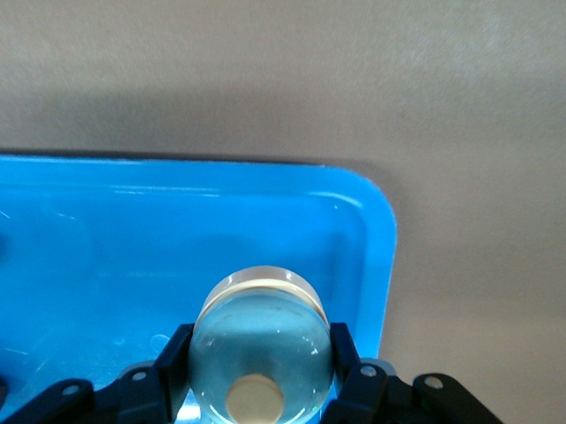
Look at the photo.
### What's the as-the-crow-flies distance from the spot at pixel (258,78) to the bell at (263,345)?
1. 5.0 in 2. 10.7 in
1.

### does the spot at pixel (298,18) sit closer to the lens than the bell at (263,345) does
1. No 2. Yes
1.

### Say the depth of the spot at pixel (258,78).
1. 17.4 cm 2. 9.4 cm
1.

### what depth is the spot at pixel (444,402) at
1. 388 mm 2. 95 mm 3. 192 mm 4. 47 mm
2.

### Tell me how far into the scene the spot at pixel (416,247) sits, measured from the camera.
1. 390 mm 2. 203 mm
2.

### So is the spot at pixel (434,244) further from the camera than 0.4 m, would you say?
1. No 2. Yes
1.

